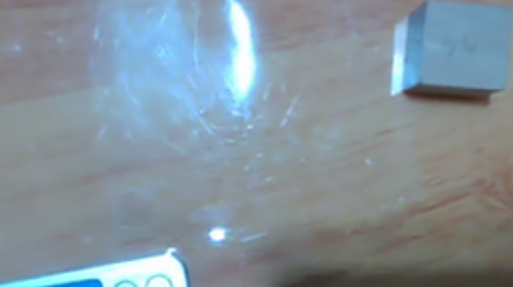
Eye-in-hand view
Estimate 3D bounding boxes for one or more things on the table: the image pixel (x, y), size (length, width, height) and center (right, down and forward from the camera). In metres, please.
1. gray metal block: [442, 48], [0.035, 0.031, 0.030], [0.069, -0.032, 0.328] m

